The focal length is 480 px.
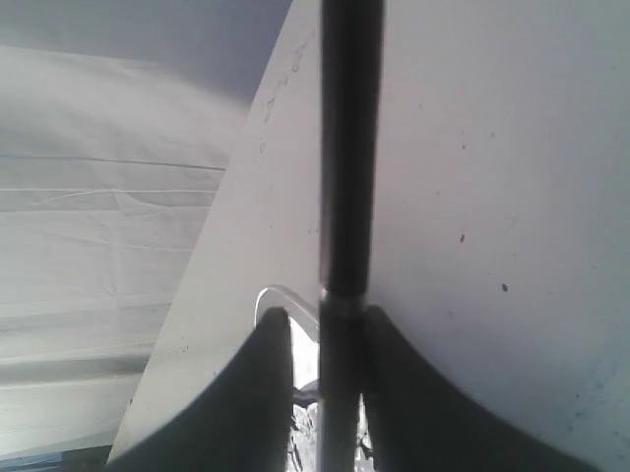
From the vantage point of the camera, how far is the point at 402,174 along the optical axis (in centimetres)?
20.7

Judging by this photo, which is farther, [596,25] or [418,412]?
[596,25]

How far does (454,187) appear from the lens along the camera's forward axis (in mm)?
179

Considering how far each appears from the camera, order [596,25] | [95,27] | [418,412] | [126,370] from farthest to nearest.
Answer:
[126,370] > [95,27] > [596,25] > [418,412]

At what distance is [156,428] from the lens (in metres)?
0.754

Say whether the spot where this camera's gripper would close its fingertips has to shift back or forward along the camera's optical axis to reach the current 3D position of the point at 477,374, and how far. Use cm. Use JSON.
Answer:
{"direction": "forward", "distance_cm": 4.7}

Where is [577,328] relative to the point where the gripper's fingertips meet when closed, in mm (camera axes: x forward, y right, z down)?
(15, 71, -2)

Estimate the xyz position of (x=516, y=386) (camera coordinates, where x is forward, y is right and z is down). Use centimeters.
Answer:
(15.3, 6.3, 5.4)

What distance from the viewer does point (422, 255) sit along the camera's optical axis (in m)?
0.194

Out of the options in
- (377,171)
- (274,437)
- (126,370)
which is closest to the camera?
(274,437)

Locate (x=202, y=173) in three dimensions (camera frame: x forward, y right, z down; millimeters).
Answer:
(569, -131, -48)

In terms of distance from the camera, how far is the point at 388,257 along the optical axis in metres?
0.215

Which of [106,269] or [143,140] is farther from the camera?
[106,269]

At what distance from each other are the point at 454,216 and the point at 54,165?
465 millimetres

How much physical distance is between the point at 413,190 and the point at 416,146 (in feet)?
0.060

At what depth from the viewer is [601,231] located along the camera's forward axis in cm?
12.9

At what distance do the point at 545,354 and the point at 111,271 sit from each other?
2.326ft

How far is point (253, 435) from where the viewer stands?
73 mm

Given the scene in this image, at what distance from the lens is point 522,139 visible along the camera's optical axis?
15.3 cm

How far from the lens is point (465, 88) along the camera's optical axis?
17.5 cm

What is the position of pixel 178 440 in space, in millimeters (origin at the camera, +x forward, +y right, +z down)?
(68, -19, 31)

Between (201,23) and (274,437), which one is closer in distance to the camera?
(274,437)

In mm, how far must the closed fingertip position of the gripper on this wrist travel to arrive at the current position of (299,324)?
139

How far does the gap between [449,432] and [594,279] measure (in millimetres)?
87

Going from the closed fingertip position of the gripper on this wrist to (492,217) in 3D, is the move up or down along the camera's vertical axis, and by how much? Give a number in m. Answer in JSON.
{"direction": "up", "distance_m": 0.033}

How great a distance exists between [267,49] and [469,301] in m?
0.329

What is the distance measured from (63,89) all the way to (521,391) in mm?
430
